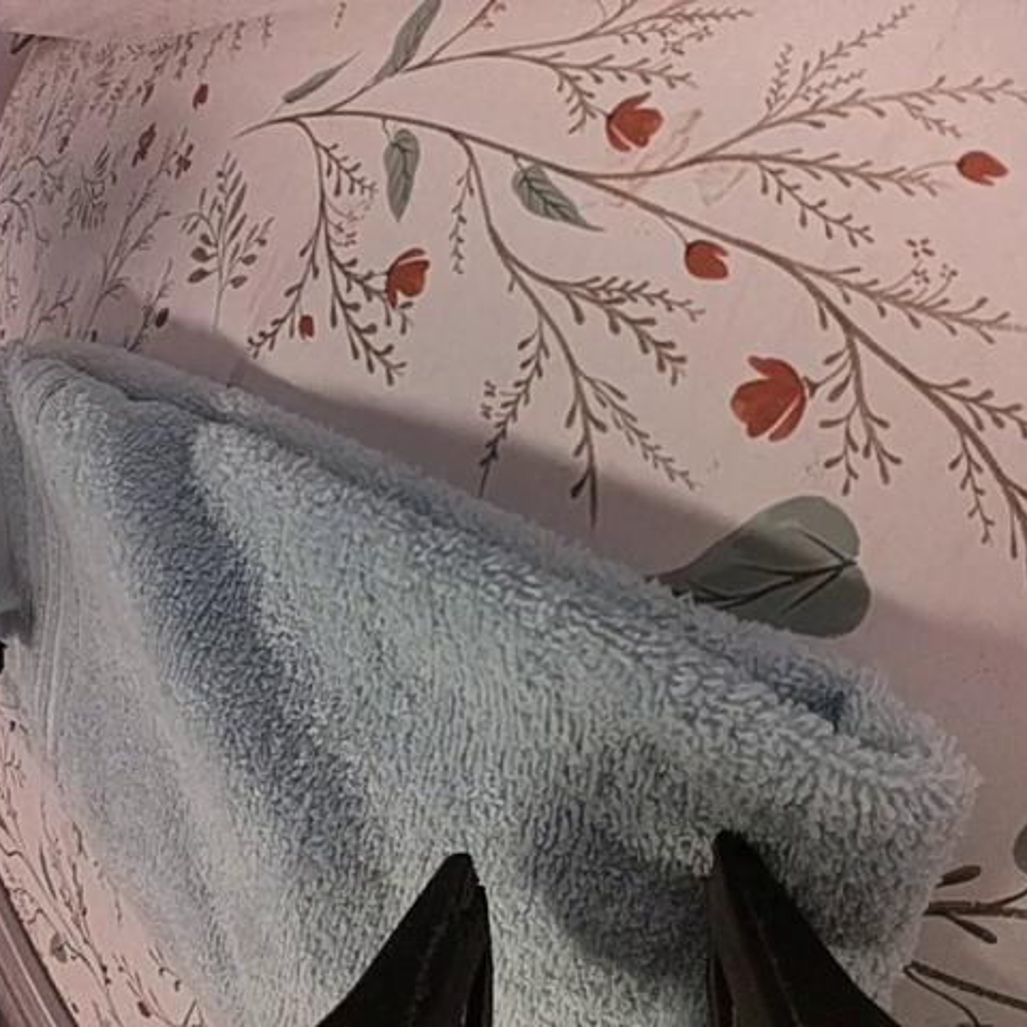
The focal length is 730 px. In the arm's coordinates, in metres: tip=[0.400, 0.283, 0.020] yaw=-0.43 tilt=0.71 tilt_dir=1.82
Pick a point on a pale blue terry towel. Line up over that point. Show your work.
Pale blue terry towel: at (309, 675)
Spot straight below the gripper: (608, 874)
Gap right in the picture ≈ -0.057 m
Gap up in the picture ≈ 0.026 m
Picture right, in the arm's axes = (cos(yaw), sin(yaw)) = (cos(-0.43), sin(-0.43)) = (0.909, -0.417)
Picture up, in the arm's axes = (-sin(yaw), cos(yaw)) = (0.417, 0.909)
Move = gap right · picture right + gap up · picture up = -0.057 · (0.909, -0.417) + 0.026 · (0.417, 0.909) = (-0.041, 0.047) m
Goal = tip + move = (0.400, 0.283) + (-0.041, 0.047) = (0.359, 0.330) m
Length of the move = √((-0.041)² + 0.047²) = 0.062 m
Lined up before moving (within 0.02 m)? 0.062 ≥ 0.02, so no
